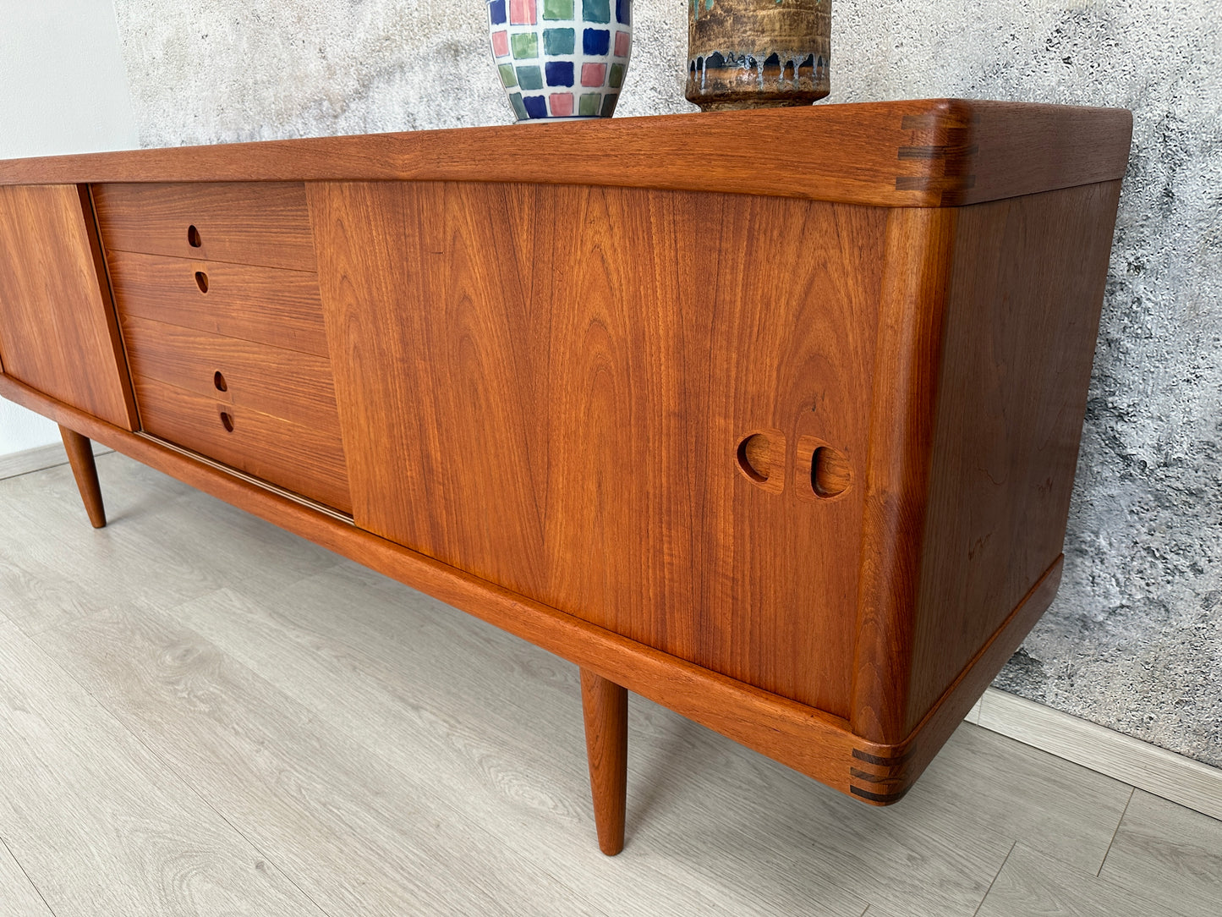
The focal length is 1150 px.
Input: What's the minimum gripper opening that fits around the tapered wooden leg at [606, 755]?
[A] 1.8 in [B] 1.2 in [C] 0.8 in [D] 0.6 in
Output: [A] 1.8 in
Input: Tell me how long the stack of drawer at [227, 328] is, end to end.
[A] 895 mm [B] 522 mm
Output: [B] 522 mm
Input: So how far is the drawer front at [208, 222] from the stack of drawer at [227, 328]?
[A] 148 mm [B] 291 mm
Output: [A] 148 mm
